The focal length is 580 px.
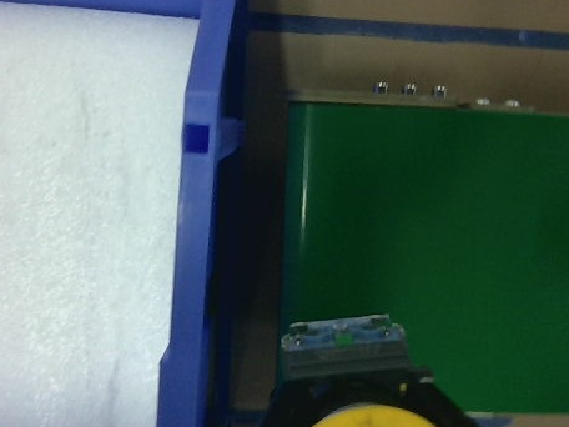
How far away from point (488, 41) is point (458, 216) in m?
0.12

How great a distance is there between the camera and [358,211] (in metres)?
0.27

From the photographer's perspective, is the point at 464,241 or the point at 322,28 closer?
the point at 464,241

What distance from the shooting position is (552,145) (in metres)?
0.27

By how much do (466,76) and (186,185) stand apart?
19.8 cm

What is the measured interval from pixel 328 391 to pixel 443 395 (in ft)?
0.10

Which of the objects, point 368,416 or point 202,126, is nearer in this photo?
point 368,416

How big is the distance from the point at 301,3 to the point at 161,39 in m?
0.08

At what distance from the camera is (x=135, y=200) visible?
1.040ft

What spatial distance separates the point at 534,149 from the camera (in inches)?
10.64

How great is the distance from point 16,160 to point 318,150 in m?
0.17

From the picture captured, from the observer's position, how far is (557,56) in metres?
0.33

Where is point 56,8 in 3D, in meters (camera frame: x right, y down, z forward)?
(-0.120, -0.108, 0.308)

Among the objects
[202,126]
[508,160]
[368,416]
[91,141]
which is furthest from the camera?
[91,141]

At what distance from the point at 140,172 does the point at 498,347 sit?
20.6 centimetres

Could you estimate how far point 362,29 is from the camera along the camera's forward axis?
33.2 cm

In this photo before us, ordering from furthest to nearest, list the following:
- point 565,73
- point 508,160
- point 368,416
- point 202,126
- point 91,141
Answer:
point 565,73, point 91,141, point 508,160, point 202,126, point 368,416

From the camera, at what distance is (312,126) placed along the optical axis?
0.27 m

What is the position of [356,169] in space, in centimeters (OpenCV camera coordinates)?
(3.4, -2.1, 27.1)

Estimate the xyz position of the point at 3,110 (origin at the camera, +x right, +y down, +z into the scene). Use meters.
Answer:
(-0.149, -0.055, 0.312)

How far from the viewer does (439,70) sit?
1.101ft

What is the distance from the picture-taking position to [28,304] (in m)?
0.32

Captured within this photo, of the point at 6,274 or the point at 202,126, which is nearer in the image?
the point at 202,126
